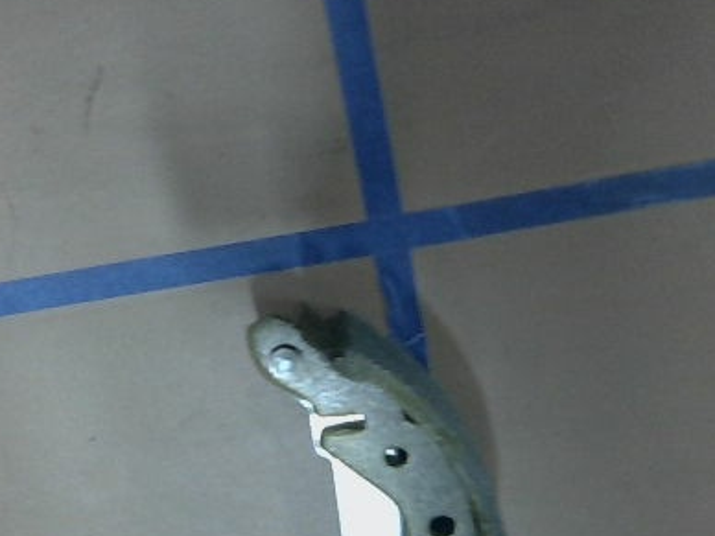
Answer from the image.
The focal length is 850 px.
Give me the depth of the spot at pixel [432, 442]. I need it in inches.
~9in.
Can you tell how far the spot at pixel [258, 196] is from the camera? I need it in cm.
~23cm.
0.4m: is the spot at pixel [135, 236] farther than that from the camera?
No.
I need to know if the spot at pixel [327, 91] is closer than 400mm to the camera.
Yes.
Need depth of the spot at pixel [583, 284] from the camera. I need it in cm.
~24cm.
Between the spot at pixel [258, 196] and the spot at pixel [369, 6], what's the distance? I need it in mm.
~56mm.
